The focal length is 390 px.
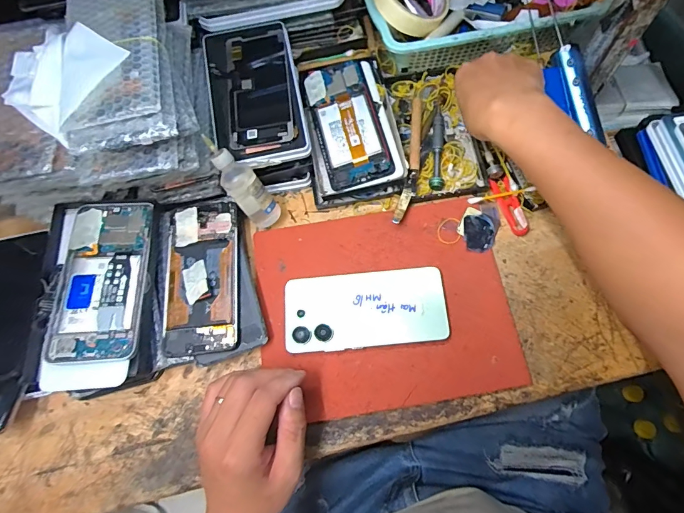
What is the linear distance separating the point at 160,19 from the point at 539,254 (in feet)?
1.465

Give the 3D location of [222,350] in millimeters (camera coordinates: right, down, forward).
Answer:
(-113, 89, 386)

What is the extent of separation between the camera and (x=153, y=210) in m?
0.422

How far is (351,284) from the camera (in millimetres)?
404

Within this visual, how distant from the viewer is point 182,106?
37.2 cm

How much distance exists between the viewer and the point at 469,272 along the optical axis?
404mm

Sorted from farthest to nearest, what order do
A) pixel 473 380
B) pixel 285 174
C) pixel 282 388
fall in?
pixel 285 174 > pixel 473 380 > pixel 282 388

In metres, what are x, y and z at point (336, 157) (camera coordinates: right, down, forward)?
(-0.005, -0.110, 0.434)

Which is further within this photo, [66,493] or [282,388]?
[66,493]

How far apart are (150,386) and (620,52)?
1.871ft

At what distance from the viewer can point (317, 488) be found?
1.684ft

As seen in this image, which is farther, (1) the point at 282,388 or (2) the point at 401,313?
(2) the point at 401,313

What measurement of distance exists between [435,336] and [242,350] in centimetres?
18.7

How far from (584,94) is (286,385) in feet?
1.363

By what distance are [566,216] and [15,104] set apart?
1.607ft

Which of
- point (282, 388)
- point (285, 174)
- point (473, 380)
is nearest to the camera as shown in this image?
point (282, 388)

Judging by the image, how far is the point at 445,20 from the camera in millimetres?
453

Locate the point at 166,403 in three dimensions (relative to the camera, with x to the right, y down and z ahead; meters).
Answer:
(-0.168, 0.141, 0.395)

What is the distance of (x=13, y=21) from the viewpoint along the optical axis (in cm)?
41.0

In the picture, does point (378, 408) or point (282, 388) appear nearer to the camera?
point (282, 388)

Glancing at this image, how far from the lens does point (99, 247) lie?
1.320ft

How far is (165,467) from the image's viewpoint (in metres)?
0.373

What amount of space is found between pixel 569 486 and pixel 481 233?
0.294 metres
